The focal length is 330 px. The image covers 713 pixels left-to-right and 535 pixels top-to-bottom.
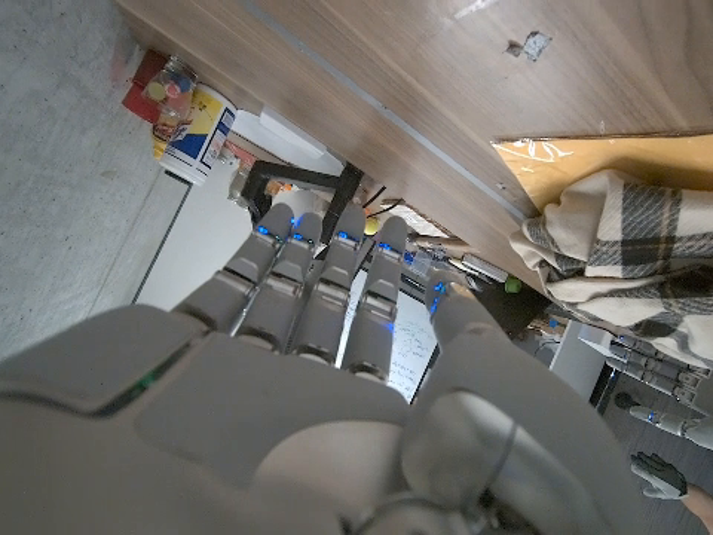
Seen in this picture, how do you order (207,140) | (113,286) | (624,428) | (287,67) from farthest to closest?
(624,428) > (113,286) > (207,140) > (287,67)

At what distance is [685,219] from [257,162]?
784 mm

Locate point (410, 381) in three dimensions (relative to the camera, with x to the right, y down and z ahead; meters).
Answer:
(0.416, 0.797, 2.453)

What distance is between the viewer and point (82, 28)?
61.9 centimetres

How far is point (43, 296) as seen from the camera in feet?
2.985

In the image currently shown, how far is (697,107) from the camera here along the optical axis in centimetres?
21.5

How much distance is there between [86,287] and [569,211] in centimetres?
142.8

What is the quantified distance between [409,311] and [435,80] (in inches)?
85.49

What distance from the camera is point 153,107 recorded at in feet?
2.568

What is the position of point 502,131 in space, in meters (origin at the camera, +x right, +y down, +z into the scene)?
(0.155, -0.132, 0.341)

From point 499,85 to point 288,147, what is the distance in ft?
2.199

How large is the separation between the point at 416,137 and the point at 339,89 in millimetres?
116

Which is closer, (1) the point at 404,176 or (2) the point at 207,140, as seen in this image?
(1) the point at 404,176

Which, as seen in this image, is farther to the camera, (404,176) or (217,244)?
(217,244)

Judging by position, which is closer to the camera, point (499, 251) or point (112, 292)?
point (499, 251)

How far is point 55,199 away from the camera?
77.3 cm

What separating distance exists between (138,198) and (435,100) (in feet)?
4.300

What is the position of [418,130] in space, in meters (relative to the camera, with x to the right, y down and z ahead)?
(0.081, -0.164, 0.427)

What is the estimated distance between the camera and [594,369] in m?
2.030

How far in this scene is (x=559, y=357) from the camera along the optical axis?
199.0cm

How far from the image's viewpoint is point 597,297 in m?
0.383

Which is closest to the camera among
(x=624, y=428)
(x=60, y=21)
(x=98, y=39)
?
(x=60, y=21)

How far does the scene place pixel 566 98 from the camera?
264 mm
